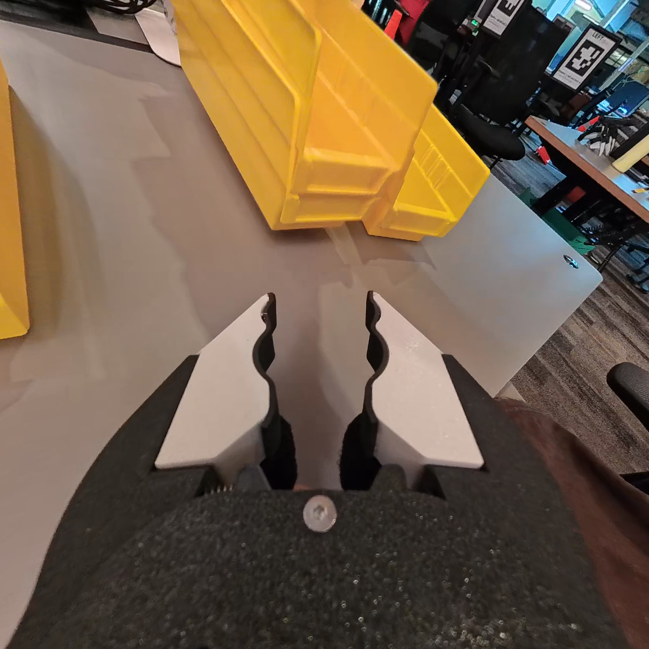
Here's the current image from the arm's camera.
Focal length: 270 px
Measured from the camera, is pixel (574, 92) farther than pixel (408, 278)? Yes.
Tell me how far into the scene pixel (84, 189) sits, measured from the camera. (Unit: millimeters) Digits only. 213
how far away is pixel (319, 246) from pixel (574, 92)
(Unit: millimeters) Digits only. 3139
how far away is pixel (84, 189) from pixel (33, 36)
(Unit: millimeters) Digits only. 245
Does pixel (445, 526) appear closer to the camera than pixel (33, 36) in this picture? Yes.
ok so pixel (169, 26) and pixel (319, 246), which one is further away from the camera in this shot pixel (169, 26)
